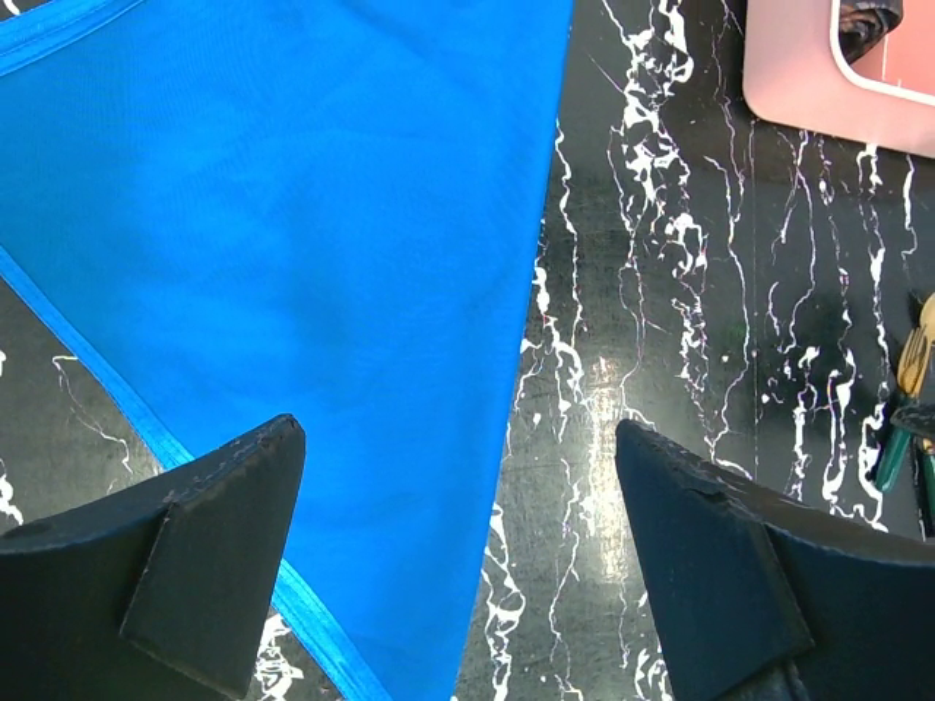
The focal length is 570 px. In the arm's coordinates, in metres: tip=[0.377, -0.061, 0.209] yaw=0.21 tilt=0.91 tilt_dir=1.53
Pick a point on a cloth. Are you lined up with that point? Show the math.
Cloth: at (271, 208)
Spot straight below the gripper: (361, 389)
Gap right in the picture ≈ -0.052 m
Gap up in the picture ≈ 0.101 m
Picture right, in the arm's axes = (cos(yaw), sin(yaw)) = (cos(0.21), sin(0.21)) = (0.978, 0.208)
Picture up, in the arm's axes = (-sin(yaw), cos(yaw)) = (-0.208, 0.978)
Move = gap right * picture right + gap up * picture up = -0.052 * (0.978, 0.208) + 0.101 * (-0.208, 0.978) = (-0.072, 0.088) m
Goal = tip + move = (0.377, -0.061) + (-0.072, 0.088) = (0.305, 0.027) m
Length of the move = sqrt((-0.072)^2 + 0.088^2) = 0.114 m
Lined up (within 0.02 m)? 0.114 >= 0.02, so no
